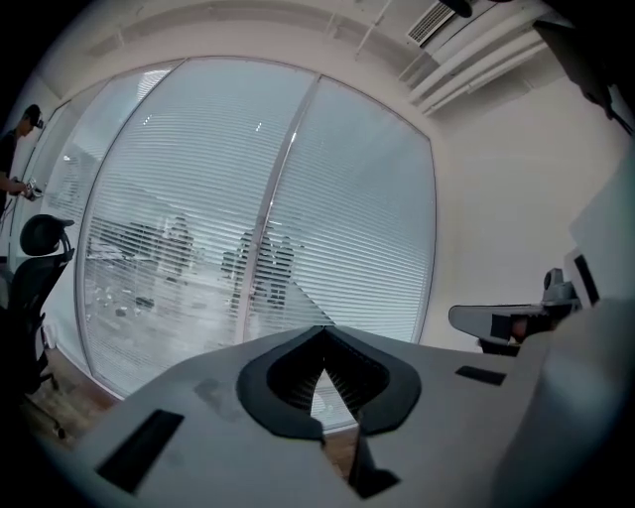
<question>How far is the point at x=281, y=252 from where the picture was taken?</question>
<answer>I'd estimate 0.611 meters.</answer>
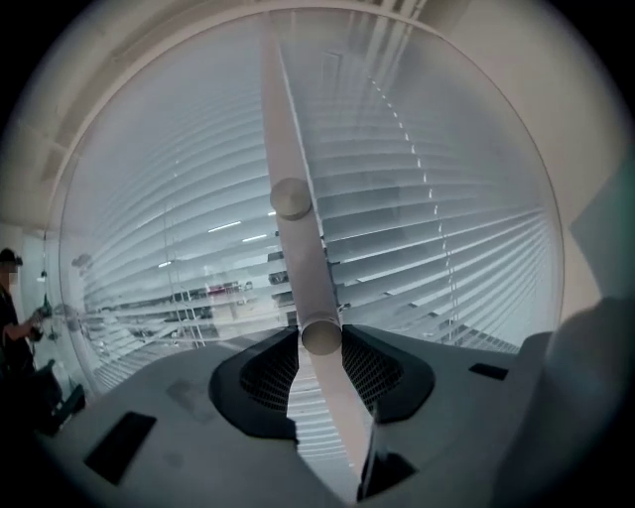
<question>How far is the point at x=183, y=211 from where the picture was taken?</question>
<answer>I'd estimate 0.140 meters.</answer>
